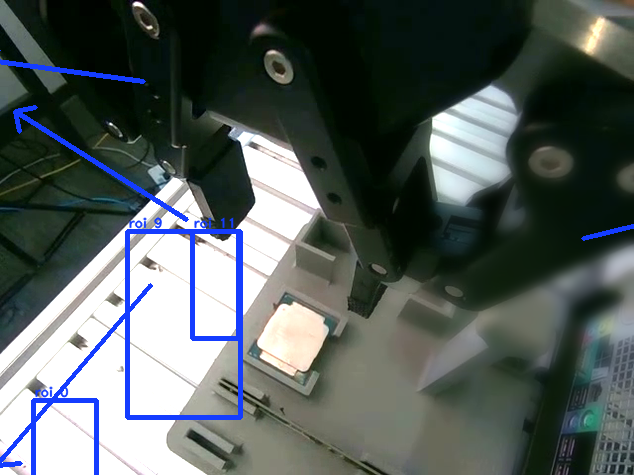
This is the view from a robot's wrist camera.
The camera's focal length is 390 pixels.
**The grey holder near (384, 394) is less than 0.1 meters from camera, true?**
nope

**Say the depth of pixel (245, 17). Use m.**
0.066

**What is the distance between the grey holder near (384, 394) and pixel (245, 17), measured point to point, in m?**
0.270

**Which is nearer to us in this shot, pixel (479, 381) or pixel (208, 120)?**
pixel (208, 120)

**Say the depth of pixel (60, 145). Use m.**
1.412

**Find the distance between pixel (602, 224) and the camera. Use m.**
0.068

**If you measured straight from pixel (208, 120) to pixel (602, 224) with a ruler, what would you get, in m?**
0.094

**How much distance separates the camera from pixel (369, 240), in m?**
0.103

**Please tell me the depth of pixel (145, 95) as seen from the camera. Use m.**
0.089

